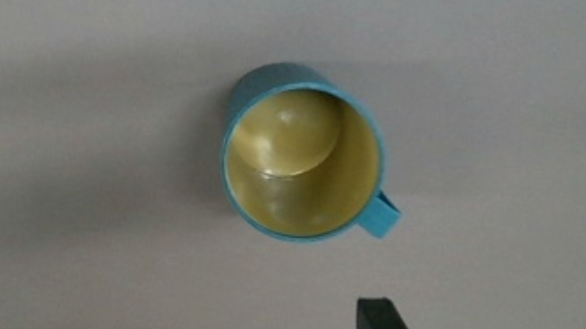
Operator: Check whether the cup at x=305, y=142 sits less than 40 centimetres away from the jaw tips. True or false?
Robot: true
